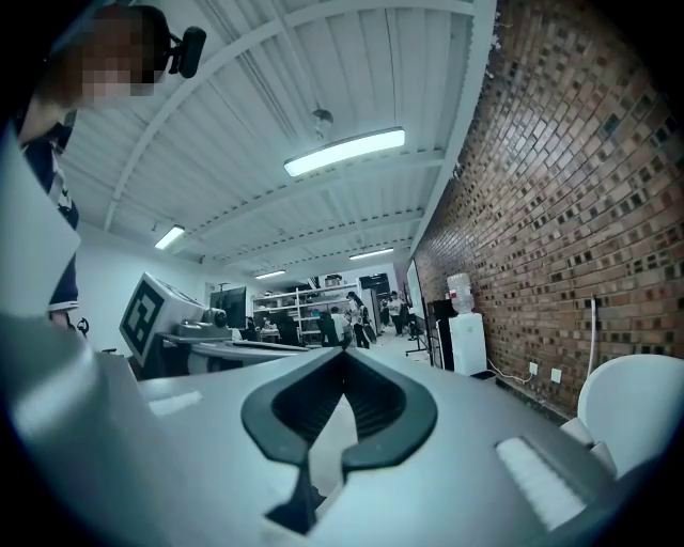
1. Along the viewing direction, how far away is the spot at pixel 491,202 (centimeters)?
roughly 107.3 centimeters
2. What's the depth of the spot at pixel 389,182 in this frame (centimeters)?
roughly 225.3 centimeters
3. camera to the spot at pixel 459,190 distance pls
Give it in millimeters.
roughly 1534 millimeters
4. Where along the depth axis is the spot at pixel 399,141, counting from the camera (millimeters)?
roughly 1231 millimeters
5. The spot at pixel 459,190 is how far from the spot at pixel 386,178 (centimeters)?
roughly 104.9 centimeters
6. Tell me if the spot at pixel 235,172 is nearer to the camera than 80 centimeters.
no
